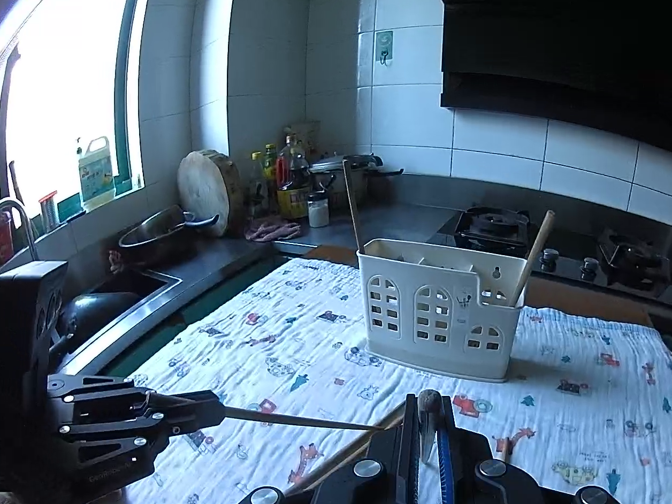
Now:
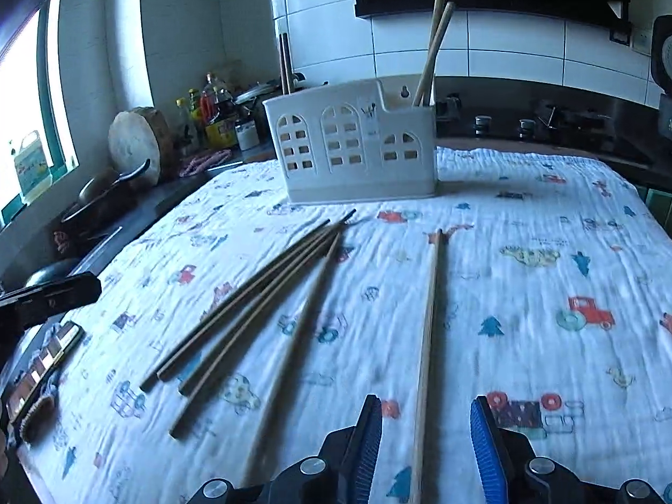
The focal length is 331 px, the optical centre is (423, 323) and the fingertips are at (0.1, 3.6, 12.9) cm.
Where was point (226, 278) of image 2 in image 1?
[310, 437]
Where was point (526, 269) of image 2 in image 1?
[569, 487]
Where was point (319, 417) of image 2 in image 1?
out of view
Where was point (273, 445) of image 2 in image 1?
out of view
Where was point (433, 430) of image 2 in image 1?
out of view
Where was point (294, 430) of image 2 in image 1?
out of view
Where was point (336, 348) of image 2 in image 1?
out of view
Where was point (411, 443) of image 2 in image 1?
out of view
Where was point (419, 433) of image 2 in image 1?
out of view
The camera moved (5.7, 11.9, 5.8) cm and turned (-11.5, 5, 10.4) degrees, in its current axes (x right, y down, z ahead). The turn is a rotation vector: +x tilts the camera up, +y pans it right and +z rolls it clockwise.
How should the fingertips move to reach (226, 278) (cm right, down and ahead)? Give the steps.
Same point in image 1: (310, 437)
Lens distortion: too large to triangulate
Estimated depth ~ 26.8 cm
Right of the camera ~ -18.5 cm
Down from the camera ~ -4.2 cm
Offset = (right, down, depth) - fingertips = (-18.5, -4.2, 26.8) - (0.1, 3.6, 12.9) = (-18.6, -7.8, 13.9) cm
Is that point where the fingertips would close? no
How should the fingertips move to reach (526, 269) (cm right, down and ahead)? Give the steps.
Same point in image 1: (569, 487)
Lens distortion: too large to triangulate
Estimated depth ~ 24.8 cm
Right of the camera ~ 8.1 cm
Down from the camera ~ -4.2 cm
Offset = (right, down, depth) - fingertips = (8.1, -4.2, 24.8) - (0.1, 3.6, 12.9) = (8.0, -7.8, 11.9) cm
Is that point where the fingertips would close? no
